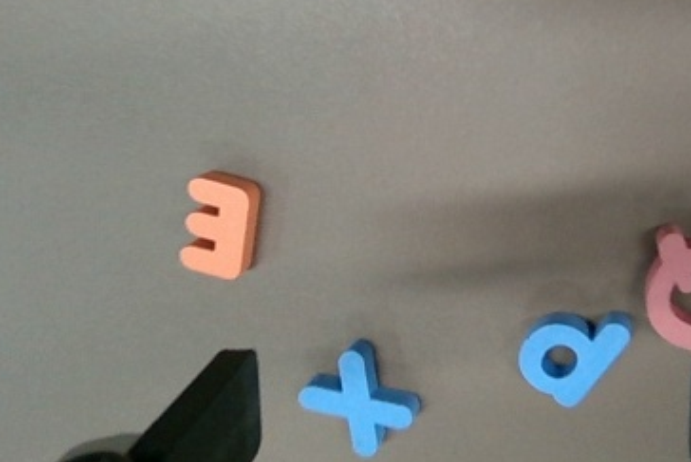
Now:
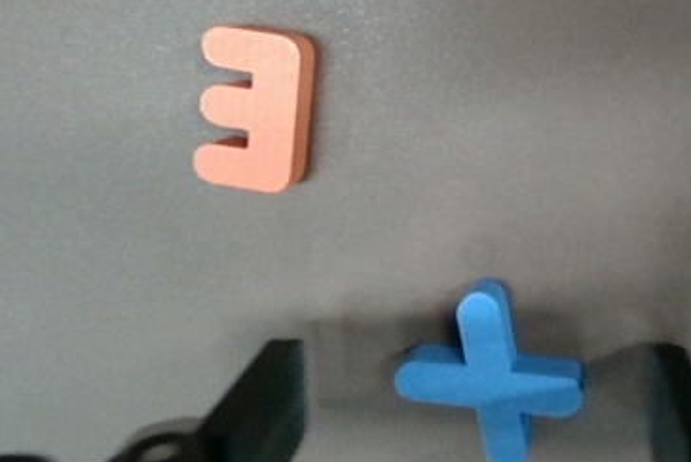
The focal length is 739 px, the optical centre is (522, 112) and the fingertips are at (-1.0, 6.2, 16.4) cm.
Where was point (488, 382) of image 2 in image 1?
[355, 403]
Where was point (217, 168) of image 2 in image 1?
[193, 260]
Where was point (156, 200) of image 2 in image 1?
[153, 276]
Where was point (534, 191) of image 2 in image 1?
[393, 291]
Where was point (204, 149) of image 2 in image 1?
[186, 249]
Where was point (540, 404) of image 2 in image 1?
[386, 419]
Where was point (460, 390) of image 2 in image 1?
[338, 406]
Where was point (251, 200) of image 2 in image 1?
[214, 281]
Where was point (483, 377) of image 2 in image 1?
[352, 400]
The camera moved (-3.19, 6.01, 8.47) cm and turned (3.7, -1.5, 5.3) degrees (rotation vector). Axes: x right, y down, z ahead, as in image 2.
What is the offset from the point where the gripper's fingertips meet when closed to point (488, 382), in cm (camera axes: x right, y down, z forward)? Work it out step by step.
Match in image 1: (355, 403)
Lens distortion: small
With the camera's turn undone = (355, 403) rotated by (-3.7, 1.5, -5.3) degrees = (401, 472)
Disparity in y = 472 - 382 = 90 px
Pixels from centre = 472 - 112 = 360 px
Depth = (focal length · move down - pixels from centre · move ahead) / disparity = (739 · 6.01 - 360 · 8.47) / 90 = (4441.39 - 3049.2) / 90 = 1392.19 / 90 = 15.5 cm
Right of the camera = (x - centre x) · depth / focal length = (488 - 522) · 15.5 / 739 = -0.7 cm
Down from the camera = (y - centre y) · depth / focal length = (382 - 112) · 15.5 / 739 = 5.7 cm
From the fingertips = (right, down, depth) - fingertips = (-0.7, 5.7, 15.5) - (-1.0, 6.2, 16.4) = (0.3, -0.5, -0.9) cm
If I closed now, would that point be between the fingertips? yes
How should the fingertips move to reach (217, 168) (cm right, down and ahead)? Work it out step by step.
Match in image 1: (193, 260)
Lens distortion: small
With the camera's turn undone = (193, 260) rotated by (-3.7, 1.5, -5.3) degrees = (228, 338)
Disparity in y = 338 - 168 = 170 px
Pixels from centre = 338 - 112 = 226 px
Depth = (focal length · move down - pixels from centre · move ahead) / disparity = (739 · 6.01 - 226 · 8.47) / 170 = (4441.39 - 1914.22) / 170 = 2527.17 / 170 = 14.9 cm
Right of the camera = (x - centre x) · depth / focal length = (217 - 522) · 14.9 / 739 = -6.1 cm
Down from the camera = (y - centre y) · depth / focal length = (168 - 112) · 14.9 / 739 = 1.1 cm
From the fingertips = (right, down, depth) - fingertips = (-6.1, 1.1, 14.9) - (-1.0, 6.2, 16.4) = (-5.1, -5.1, -1.5) cm
If I closed now, would that point be between the fingertips? no
